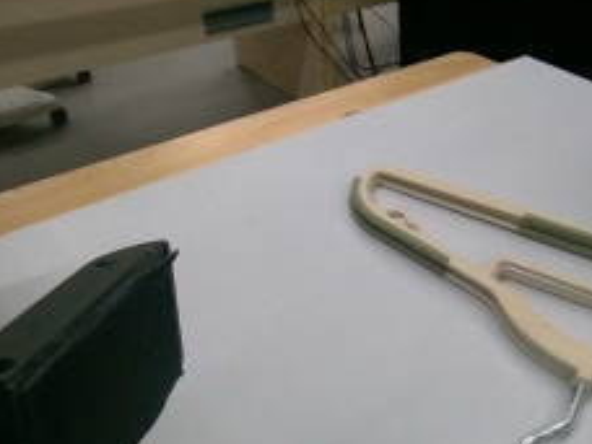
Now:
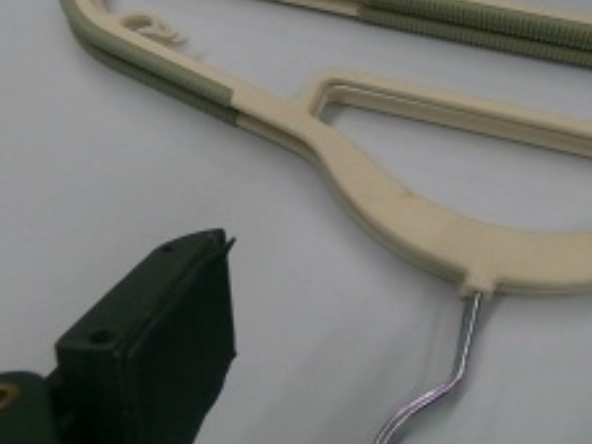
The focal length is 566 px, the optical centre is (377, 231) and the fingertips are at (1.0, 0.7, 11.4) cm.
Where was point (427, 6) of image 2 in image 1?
[561, 231]
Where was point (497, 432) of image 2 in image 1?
out of view
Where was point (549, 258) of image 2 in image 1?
out of view
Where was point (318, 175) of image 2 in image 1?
[491, 311]
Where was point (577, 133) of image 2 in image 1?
out of view
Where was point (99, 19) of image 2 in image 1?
[374, 209]
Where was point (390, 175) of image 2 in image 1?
[536, 314]
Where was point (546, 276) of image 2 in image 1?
out of view
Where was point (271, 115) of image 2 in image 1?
[470, 274]
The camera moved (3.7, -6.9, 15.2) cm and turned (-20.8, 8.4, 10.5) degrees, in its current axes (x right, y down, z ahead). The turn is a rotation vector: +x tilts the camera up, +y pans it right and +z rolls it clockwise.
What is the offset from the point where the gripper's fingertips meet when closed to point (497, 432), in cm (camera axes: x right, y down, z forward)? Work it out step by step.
Same point in image 1: out of view, so can't triangulate
Depth by eye ≈ 15.9 cm
Right of the camera = (x - centre x) × depth / focal length = (497 - 377) × 15.9 / 566 = 3.4 cm
Down from the camera = (y - centre y) × depth / focal length = (432 - 231) × 15.9 / 566 = 5.6 cm
From the fingertips = (right, down, depth) - fingertips = (3.4, 5.6, 15.9) - (1.0, 0.7, 11.4) = (2.4, 4.9, 4.5) cm
Between the fingers? no
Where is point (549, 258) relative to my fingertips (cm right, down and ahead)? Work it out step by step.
Same point in image 1: out of view, so can't triangulate
Depth by eye ≈ 18.0 cm
Right of the camera = (x - centre x) × depth / focal length = (549 - 377) × 18.0 / 566 = 5.5 cm
Down from the camera = (y - centre y) × depth / focal length = (258 - 231) × 18.0 / 566 = 0.9 cm
From the fingertips = (right, down, depth) - fingertips = (5.5, 0.9, 18.0) - (1.0, 0.7, 11.4) = (4.5, 0.2, 6.6) cm
Between the fingers? no
